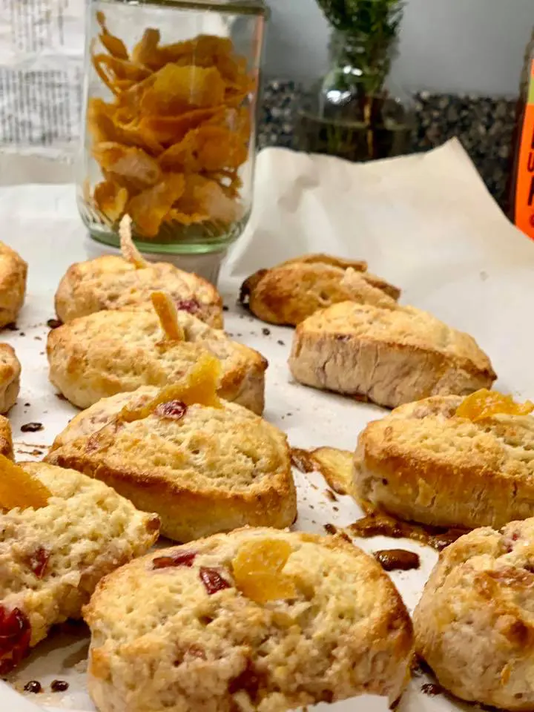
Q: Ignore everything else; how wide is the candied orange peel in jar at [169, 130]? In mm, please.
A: Roughly 75 millimetres.
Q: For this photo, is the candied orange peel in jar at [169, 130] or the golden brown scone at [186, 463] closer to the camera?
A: The golden brown scone.
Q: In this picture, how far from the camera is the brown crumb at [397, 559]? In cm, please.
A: Roughly 50.3 centimetres.
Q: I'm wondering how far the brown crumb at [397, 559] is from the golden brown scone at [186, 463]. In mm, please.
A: Roughly 82 millimetres.
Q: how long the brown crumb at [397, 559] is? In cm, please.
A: Roughly 1.6 centimetres.
